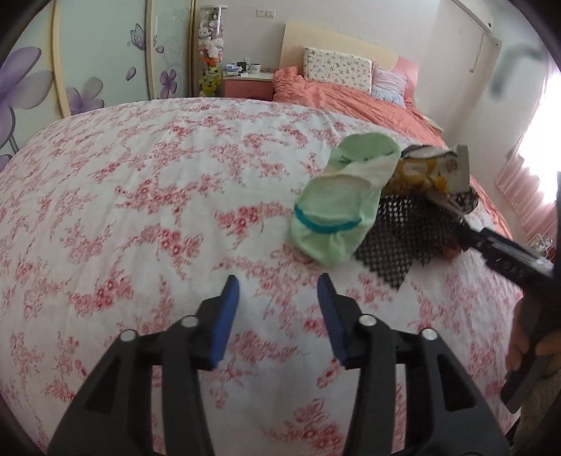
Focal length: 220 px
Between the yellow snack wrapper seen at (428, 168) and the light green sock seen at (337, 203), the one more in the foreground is the light green sock.
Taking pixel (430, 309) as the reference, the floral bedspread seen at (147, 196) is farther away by 30 millimetres.
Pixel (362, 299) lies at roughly 144 millimetres from the camera.
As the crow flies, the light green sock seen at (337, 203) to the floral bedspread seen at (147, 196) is 165 millimetres.
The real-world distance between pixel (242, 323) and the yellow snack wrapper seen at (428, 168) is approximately 213 millimetres.
